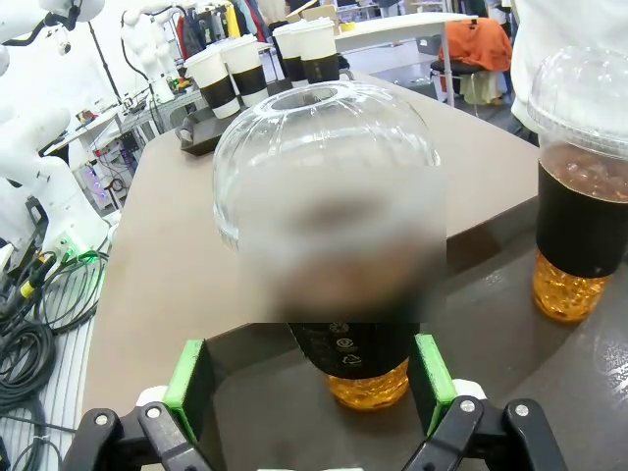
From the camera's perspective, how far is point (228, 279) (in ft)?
1.129

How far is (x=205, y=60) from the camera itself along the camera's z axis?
2.278ft

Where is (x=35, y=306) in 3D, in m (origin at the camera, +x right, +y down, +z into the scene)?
(-0.635, 0.140, 0.622)

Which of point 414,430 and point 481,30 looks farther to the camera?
point 481,30

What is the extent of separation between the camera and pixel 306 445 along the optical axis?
198mm

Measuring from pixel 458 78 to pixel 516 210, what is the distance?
8.747 feet

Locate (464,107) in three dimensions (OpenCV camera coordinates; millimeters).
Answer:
(1293, -1187, 2722)

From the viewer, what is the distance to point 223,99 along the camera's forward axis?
76.8 cm

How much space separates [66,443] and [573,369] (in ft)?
1.990

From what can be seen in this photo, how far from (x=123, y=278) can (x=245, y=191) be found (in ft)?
1.180

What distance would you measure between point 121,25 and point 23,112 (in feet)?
5.972

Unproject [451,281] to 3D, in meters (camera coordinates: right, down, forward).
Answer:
(0.110, 0.029, 0.269)

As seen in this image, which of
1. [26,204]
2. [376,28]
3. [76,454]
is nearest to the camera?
[76,454]

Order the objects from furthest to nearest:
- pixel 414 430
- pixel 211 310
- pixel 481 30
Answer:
pixel 481 30, pixel 211 310, pixel 414 430

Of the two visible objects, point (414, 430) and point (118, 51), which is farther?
point (118, 51)

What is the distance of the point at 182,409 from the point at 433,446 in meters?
0.072

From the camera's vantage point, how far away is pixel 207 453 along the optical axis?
0.648 ft

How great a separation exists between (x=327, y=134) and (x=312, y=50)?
0.637 m

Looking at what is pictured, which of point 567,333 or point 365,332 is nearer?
point 365,332

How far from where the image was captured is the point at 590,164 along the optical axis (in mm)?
137

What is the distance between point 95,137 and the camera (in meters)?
2.115

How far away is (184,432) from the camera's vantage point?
0.281 ft

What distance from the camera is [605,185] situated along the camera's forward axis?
0.133m
